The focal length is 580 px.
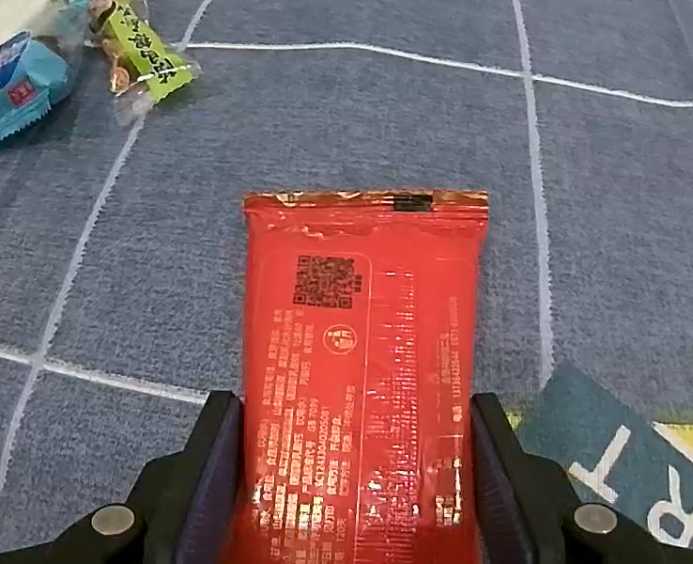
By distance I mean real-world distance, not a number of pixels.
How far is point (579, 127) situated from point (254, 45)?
116 mm

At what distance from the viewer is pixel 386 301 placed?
12.6 cm

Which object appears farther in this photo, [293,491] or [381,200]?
[381,200]

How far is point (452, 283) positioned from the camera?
128mm

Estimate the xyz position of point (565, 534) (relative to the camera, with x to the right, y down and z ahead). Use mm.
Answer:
(32, 37, 75)

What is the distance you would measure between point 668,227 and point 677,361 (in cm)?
4.4

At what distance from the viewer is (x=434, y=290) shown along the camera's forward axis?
0.417ft

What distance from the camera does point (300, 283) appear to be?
5.06 inches

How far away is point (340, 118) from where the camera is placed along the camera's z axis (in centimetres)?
17.4

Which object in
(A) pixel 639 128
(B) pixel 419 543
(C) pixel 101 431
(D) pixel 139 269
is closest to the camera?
(B) pixel 419 543

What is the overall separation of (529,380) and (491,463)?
42 mm

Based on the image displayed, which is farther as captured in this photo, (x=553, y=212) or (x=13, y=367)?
(x=553, y=212)

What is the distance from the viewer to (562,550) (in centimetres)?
7.2

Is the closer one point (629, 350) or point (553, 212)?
point (629, 350)

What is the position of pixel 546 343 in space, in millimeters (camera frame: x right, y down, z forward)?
(49, 15, 136)

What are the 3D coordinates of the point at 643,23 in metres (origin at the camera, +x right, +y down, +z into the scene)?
(0.127, -0.109, 0.207)

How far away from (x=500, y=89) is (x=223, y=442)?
14.3cm

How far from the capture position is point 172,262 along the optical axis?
14.8cm

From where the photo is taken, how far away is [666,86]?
0.613 ft

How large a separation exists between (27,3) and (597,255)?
0.741 feet

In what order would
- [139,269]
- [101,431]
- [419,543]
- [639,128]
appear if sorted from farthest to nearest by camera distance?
[639,128]
[139,269]
[101,431]
[419,543]

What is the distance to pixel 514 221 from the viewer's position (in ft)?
0.507

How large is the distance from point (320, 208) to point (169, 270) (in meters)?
0.043
